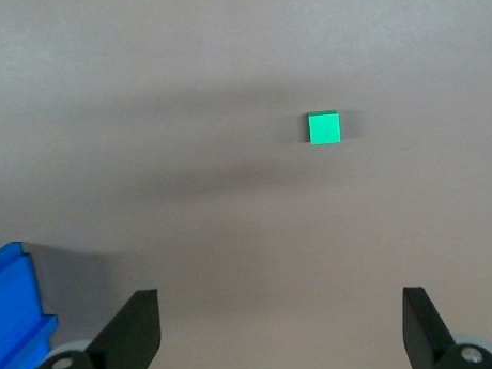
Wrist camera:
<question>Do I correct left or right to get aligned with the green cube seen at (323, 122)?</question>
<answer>right</answer>
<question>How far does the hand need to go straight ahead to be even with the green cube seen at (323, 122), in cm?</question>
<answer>34.3 centimetres</answer>
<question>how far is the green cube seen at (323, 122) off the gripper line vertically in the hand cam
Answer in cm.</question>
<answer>up by 4.8 centimetres</answer>
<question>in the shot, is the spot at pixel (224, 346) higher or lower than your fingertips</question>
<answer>lower</answer>
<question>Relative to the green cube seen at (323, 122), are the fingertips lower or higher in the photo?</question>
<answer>lower</answer>
